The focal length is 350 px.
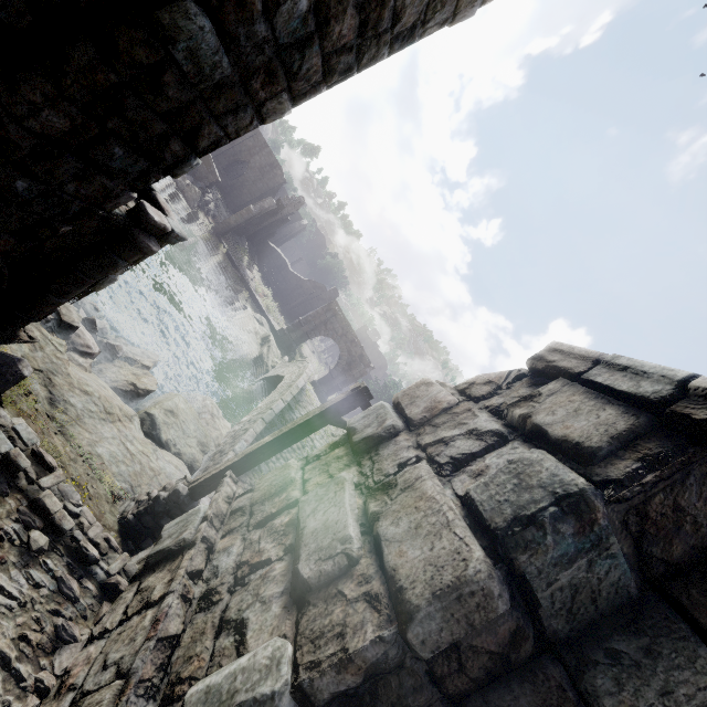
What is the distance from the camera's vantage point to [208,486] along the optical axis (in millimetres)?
6086

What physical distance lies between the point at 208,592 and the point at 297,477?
1264 millimetres

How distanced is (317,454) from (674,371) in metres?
3.22

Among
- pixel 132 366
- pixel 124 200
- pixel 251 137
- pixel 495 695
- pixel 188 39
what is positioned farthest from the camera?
pixel 251 137

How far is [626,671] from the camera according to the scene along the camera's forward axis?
173 cm

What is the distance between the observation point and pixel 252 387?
2288 centimetres

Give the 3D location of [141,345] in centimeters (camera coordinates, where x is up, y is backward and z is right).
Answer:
(32, -1355, -811)

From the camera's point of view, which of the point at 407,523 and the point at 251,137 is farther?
the point at 251,137

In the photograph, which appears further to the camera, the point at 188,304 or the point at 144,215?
the point at 188,304

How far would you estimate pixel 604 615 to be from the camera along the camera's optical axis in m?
1.91

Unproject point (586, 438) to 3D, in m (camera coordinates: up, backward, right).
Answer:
(-0.52, -2.16, 1.42)

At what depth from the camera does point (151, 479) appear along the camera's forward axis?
782 centimetres

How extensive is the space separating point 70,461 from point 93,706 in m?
4.33

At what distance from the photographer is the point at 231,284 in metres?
28.4

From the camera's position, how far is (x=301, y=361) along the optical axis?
845 inches

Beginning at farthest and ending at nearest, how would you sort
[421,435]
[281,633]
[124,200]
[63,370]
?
[63,370] → [124,200] → [421,435] → [281,633]

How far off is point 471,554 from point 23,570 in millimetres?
3693

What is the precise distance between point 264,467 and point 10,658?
10.8 meters

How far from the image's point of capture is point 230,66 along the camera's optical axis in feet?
8.71

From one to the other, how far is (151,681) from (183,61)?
399 cm

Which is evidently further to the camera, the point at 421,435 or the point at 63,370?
the point at 63,370

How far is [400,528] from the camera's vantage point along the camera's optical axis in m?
2.29

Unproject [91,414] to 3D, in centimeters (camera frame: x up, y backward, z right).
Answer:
(-126, -727, -539)
